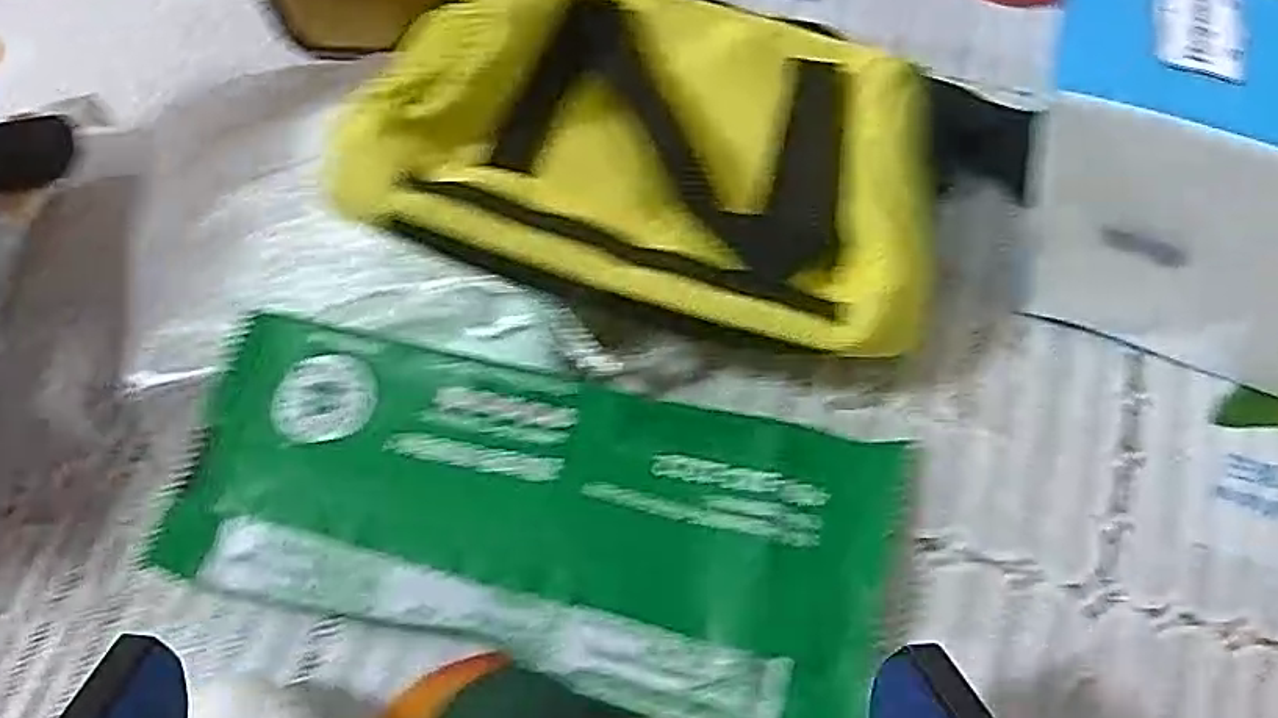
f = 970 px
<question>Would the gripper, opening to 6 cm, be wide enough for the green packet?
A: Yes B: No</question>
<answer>A</answer>
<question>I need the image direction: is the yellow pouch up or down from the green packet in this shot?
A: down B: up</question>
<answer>B</answer>
